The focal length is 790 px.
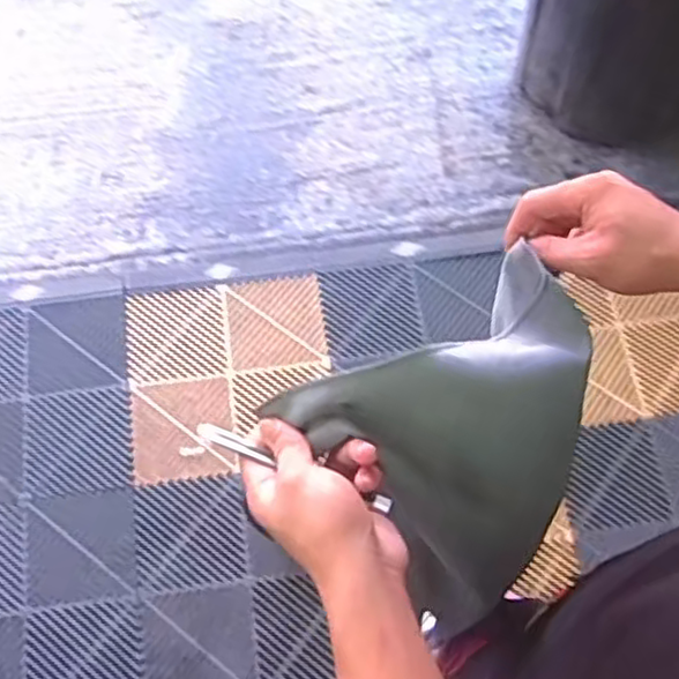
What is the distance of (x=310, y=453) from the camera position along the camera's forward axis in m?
0.504

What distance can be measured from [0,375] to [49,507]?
0.287 m

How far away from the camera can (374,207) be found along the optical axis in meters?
1.747

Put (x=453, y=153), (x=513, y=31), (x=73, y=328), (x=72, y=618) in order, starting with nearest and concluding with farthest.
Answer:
(x=72, y=618), (x=73, y=328), (x=453, y=153), (x=513, y=31)

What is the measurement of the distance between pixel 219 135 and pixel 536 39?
0.758 m

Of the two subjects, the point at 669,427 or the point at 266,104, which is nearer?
the point at 669,427

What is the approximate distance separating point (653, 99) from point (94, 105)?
4.387 ft

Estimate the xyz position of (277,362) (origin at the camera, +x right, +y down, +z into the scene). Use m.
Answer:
(-0.124, 0.045, 1.581)

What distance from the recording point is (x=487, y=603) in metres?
0.644

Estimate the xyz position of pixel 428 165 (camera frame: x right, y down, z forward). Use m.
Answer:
(0.203, -0.395, 1.796)

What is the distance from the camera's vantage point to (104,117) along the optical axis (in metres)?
1.873

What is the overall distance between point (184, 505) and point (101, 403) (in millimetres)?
259

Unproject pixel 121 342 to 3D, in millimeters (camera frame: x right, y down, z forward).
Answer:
(-435, 6, 1575)

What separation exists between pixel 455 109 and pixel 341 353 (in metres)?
0.710

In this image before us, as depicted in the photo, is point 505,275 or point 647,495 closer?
point 505,275

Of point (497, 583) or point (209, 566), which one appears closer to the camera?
point (497, 583)

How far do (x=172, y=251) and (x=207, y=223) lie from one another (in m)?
0.099

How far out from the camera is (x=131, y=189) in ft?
5.802

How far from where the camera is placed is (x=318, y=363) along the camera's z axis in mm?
1571

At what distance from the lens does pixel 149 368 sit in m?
1.559

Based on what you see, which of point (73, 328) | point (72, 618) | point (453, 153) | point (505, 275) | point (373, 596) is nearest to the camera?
point (373, 596)

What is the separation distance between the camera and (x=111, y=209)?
68.69 inches

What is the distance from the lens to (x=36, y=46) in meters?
1.981
